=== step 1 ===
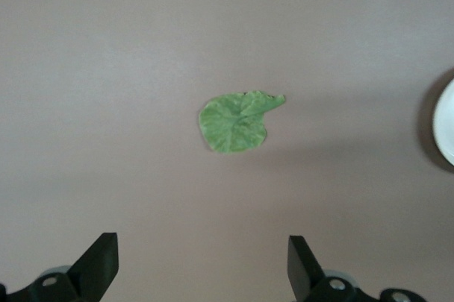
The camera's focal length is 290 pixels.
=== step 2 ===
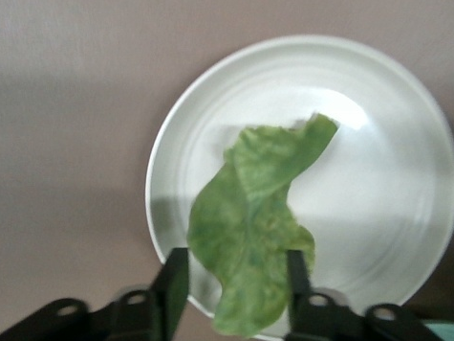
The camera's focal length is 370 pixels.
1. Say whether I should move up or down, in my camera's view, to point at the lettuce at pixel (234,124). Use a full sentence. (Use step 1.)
Seen from the hand camera, aiming at the lettuce at pixel (234,124) calls for a shift up.
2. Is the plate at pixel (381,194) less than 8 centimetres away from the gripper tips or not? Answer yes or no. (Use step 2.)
No
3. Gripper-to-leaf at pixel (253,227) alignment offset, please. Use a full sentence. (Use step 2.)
Along its own axes, the gripper should go toward the leaf at pixel (253,227) by 0.6 centimetres to the right and 1.4 centimetres up.
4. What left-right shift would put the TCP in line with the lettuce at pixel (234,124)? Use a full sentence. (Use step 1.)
With respect to the gripper tips, the lateral displacement of the lettuce at pixel (234,124) is 3.2 centimetres to the right.
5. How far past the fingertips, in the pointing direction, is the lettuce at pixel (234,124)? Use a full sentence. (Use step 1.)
The fingertips would come level with the lettuce at pixel (234,124) after a forward move of 34.8 centimetres.
